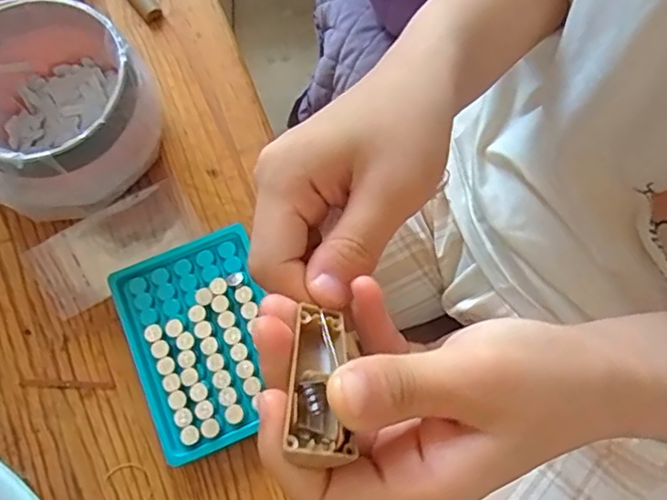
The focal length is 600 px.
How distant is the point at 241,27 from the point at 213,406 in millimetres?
884

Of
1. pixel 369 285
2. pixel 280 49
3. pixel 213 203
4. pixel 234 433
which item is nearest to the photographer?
pixel 369 285

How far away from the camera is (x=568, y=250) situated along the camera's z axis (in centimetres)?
36.4

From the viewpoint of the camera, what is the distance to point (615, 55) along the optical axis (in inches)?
10.03

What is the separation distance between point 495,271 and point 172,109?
26.8cm

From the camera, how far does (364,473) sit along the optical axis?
0.573 ft

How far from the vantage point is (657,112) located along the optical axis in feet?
0.85

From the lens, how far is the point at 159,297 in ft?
1.32

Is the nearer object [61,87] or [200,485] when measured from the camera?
[200,485]

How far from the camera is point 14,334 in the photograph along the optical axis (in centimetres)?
41.2

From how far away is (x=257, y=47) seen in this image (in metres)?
1.09

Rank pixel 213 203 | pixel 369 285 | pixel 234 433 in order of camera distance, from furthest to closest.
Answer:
pixel 213 203, pixel 234 433, pixel 369 285

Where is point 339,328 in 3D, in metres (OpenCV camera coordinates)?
(0.002, 0.026, 0.197)

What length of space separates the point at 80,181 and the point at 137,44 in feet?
0.49

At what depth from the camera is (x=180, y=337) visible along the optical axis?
1.282 feet

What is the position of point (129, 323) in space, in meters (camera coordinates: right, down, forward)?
(-0.134, 0.048, 0.400)

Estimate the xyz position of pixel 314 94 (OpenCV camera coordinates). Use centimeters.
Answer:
(-2.1, -17.1, 66.0)

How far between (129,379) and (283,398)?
26.2 cm

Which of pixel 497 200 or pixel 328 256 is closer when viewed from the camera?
pixel 328 256

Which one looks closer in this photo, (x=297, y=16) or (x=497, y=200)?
(x=497, y=200)

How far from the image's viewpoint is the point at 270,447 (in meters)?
0.17

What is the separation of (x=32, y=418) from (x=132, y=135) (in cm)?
19.4

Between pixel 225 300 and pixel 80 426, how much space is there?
12.3 cm
